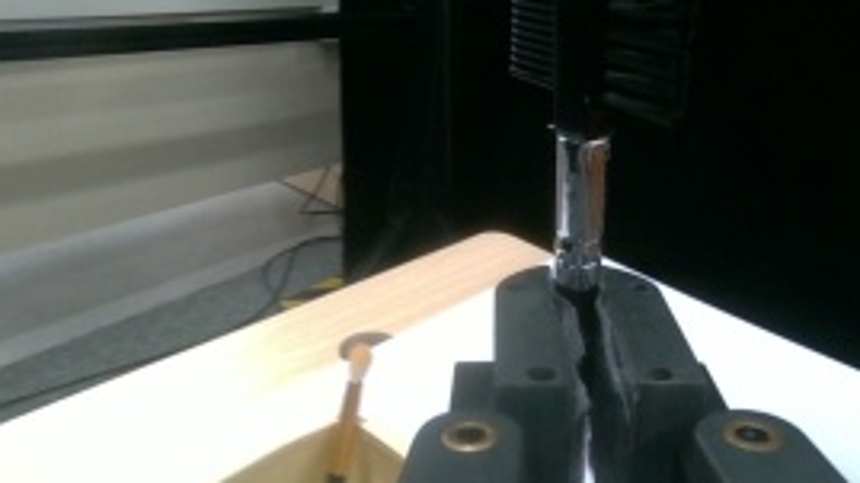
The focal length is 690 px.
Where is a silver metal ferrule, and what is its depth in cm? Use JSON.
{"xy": [583, 155], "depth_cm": 9.2}
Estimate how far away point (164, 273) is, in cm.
169.6
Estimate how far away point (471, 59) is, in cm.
140.3
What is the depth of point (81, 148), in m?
1.32
